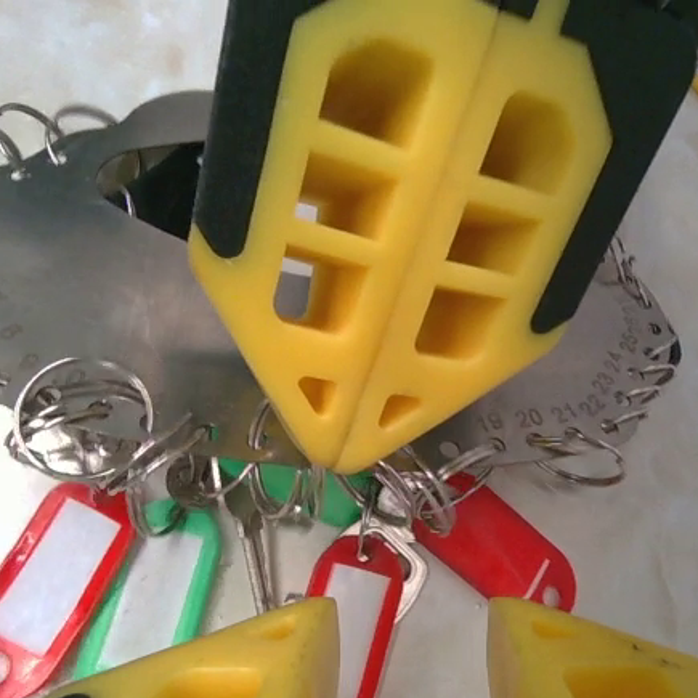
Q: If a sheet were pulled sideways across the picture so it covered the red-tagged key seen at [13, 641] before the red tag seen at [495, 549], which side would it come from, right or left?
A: Left.
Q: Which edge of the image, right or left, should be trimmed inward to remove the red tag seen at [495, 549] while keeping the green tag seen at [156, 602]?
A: Right.
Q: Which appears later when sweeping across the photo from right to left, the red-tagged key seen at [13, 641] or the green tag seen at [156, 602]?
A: The red-tagged key.
